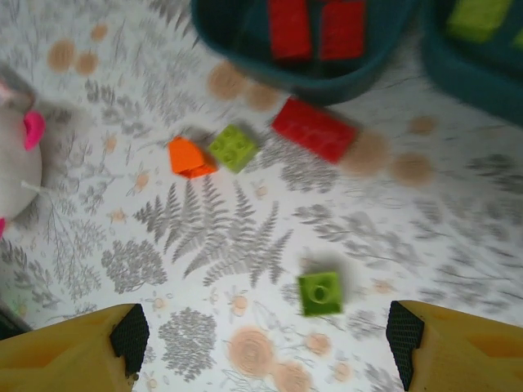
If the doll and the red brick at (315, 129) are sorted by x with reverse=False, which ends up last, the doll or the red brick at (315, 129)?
the red brick
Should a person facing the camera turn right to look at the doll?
yes
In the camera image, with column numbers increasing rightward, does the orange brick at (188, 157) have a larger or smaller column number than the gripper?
smaller
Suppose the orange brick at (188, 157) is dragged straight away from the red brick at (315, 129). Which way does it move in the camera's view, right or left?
left
